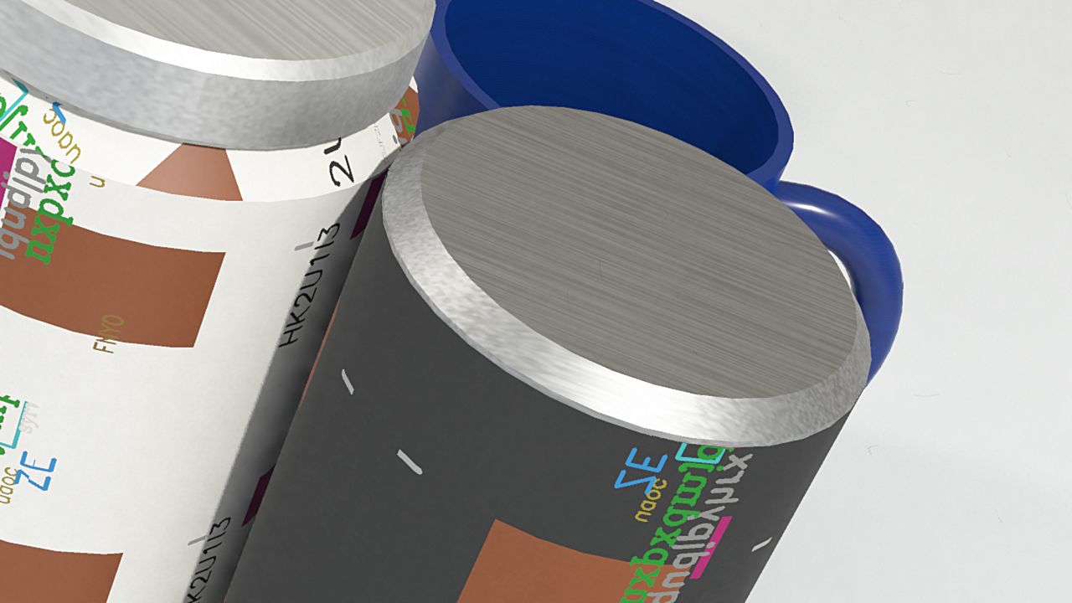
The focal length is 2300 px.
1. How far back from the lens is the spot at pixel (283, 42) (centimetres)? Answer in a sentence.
Measured from the camera, the spot at pixel (283, 42) is 31.5 centimeters away.
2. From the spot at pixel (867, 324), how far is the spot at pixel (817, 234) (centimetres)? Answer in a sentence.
The real-world distance between the spot at pixel (867, 324) and the spot at pixel (817, 234) is approximately 2.3 centimeters.
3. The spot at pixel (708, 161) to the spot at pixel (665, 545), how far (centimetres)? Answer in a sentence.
A straight line from the spot at pixel (708, 161) to the spot at pixel (665, 545) would be 6.8 centimeters long.
